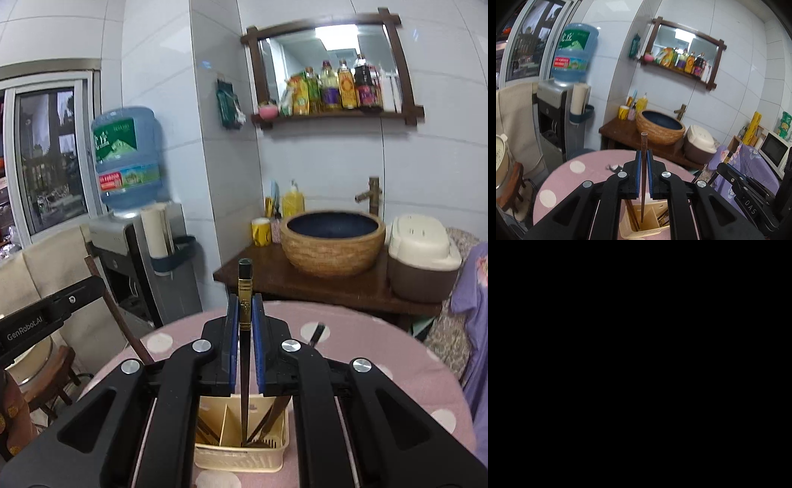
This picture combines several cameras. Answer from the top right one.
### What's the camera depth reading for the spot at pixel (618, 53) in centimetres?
61.4 cm

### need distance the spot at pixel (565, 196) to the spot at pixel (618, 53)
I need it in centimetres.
79.5 cm

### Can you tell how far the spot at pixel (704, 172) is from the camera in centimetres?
69.3 cm

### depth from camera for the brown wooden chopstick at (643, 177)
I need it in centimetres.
12.3 cm

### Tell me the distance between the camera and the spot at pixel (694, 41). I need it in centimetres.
80.0 cm

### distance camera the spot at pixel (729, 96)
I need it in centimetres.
89.6 cm

